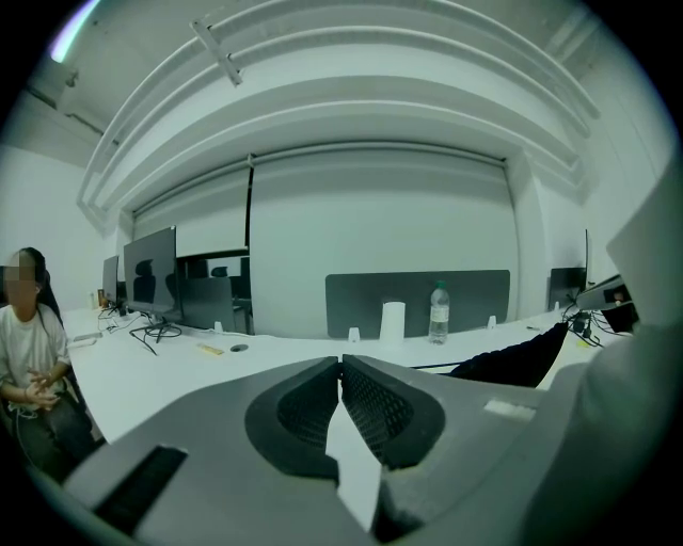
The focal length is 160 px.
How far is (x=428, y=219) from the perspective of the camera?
31.07 inches

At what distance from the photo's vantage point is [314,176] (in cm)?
84.0

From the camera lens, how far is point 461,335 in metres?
0.527

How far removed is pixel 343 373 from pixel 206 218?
1327 mm

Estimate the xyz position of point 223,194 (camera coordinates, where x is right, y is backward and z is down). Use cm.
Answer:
(-79.6, -89.7, -54.6)

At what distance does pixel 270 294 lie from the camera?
0.871 meters

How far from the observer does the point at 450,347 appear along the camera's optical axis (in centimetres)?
46.5

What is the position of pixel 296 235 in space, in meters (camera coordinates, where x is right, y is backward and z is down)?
(-0.239, -0.851, -0.214)

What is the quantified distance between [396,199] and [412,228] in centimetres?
18.0

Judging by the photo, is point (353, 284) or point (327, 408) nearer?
point (327, 408)

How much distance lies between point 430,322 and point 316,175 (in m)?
0.930

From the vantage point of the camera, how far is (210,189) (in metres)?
0.907

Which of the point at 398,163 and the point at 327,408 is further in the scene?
the point at 398,163

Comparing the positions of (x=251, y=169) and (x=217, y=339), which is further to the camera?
(x=251, y=169)

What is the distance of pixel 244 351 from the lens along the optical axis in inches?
19.13

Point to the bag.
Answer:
(513, 360)

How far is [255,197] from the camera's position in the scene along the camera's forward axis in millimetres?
874

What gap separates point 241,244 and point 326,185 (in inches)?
24.22
